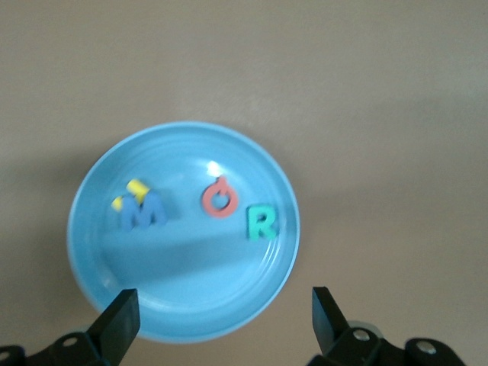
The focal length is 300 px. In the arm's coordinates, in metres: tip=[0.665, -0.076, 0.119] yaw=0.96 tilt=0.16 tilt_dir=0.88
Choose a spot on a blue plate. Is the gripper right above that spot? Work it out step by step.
Blue plate: pixel (200, 232)
Going straight down, the gripper lands at: (213, 232)
Offset right in the picture ≈ -0.011 m
Offset up in the picture ≈ 0.001 m
Picture right, in the arm's axes = (cos(yaw), sin(yaw)) = (cos(0.96), sin(0.96)) = (0.574, 0.819)
Picture up, in the arm's axes = (-sin(yaw), cos(yaw)) = (-0.819, 0.574)
Move = offset right × picture right + offset up × picture up = -0.011 × (0.574, 0.819) + 0.001 × (-0.819, 0.574) = (-0.007, -0.008) m
Target = tip + move = (0.665, -0.076) + (-0.007, -0.008) = (0.658, -0.084) m
Length of the move = √((-0.007)² + (-0.008)²) = 0.011 m
Lined up (within 0.02 m)? 0.011 < 0.02, so yes
